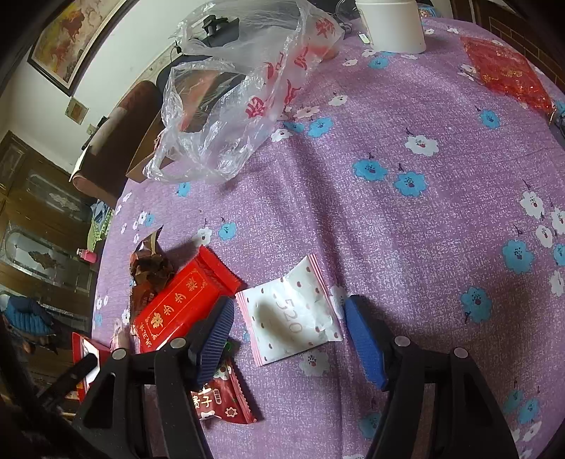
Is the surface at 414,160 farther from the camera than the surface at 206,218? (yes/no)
No
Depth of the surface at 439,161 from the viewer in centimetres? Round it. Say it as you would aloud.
Twelve centimetres
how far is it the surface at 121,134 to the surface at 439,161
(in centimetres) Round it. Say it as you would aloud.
One hundred fifty-two centimetres
